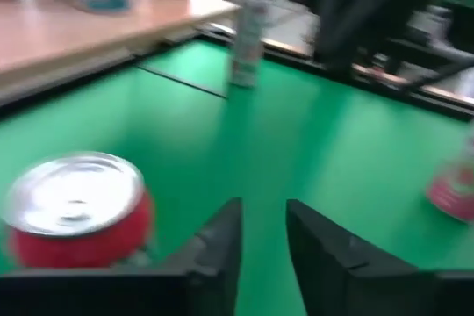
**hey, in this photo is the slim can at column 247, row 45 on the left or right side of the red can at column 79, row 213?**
Right

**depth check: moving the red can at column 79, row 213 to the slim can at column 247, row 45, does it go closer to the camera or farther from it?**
Farther

